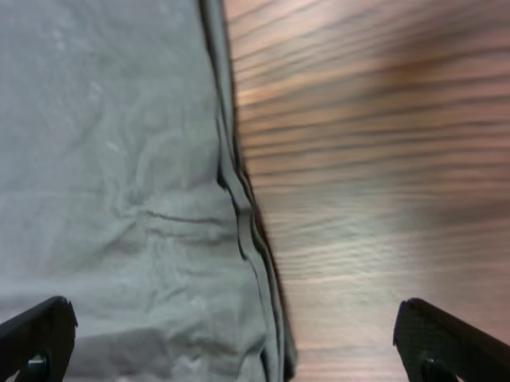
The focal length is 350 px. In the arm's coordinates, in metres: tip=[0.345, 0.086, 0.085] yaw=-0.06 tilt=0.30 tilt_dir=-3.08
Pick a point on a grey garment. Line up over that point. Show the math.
Grey garment: pixel (66, 143)
Where the gripper would land: (291, 179)
Gap right in the image ≈ -0.139 m
Gap up in the image ≈ 0.004 m
Image right, in the arm's axes = (cos(yaw), sin(yaw)) = (cos(-0.06), sin(-0.06)) = (0.998, -0.060)
Image up, in the arm's axes = (-sin(yaw), cos(yaw)) = (0.060, 0.998)
Move = gap right × image right + gap up × image up = -0.139 × (0.998, -0.060) + 0.004 × (0.060, 0.998) = (-0.138, 0.012) m
New position = tip + move = (0.345, 0.086) + (-0.138, 0.012) = (0.207, 0.098) m
Distance to move = √((-0.138)² + 0.012²) = 0.139 m
Lined up before the move (within 0.02 m)? 0.139 ≥ 0.02, so no
